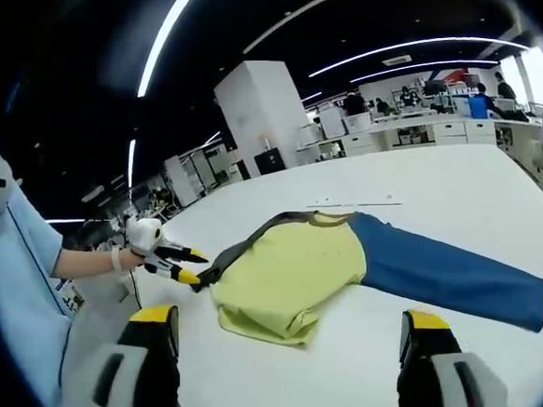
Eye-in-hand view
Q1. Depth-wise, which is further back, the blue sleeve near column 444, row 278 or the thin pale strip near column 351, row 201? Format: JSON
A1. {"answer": "thin pale strip"}

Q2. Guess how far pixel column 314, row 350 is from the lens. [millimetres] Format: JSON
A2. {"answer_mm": 181}

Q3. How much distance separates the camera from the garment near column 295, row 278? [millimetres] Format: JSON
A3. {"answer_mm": 312}

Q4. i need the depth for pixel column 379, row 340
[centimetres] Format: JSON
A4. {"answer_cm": 15.4}

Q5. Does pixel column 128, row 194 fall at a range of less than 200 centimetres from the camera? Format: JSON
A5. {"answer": false}

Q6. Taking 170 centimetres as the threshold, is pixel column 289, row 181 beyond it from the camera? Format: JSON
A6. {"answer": false}

